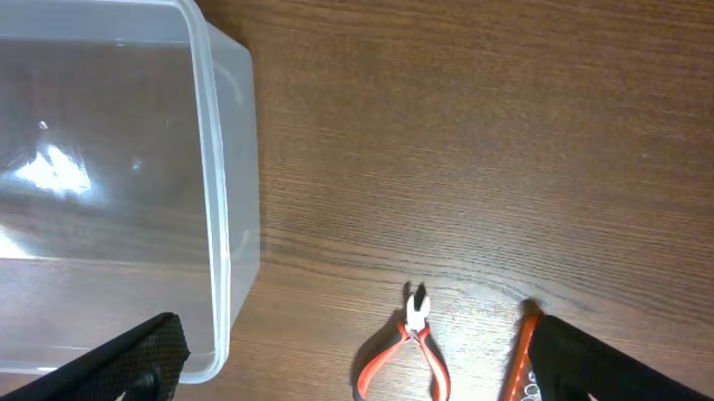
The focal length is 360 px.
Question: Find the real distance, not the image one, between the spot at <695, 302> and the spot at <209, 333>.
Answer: About 374 mm, straight-line.

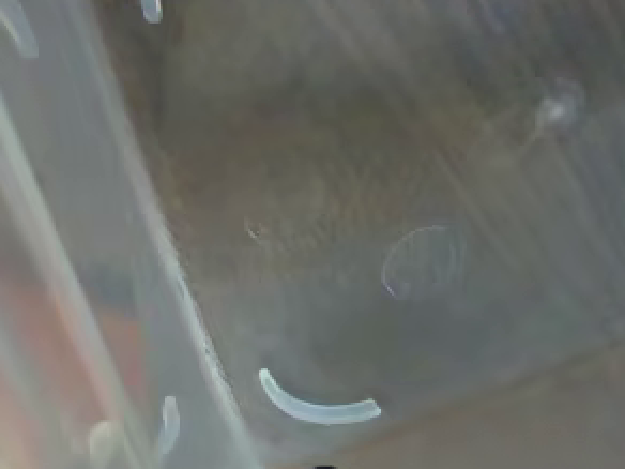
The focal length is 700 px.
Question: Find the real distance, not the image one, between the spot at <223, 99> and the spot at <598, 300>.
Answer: About 123 mm, straight-line.

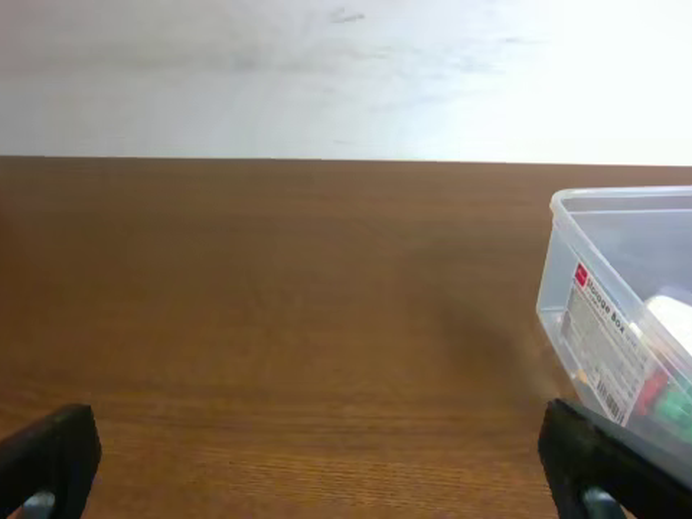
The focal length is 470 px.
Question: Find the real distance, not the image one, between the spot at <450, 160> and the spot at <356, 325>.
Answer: About 337 mm, straight-line.

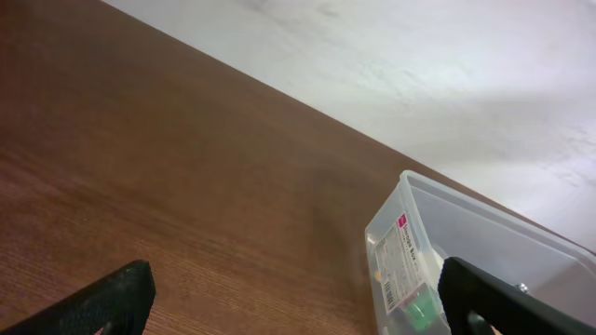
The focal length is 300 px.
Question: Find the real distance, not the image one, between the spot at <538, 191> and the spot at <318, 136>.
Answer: About 506 mm, straight-line.

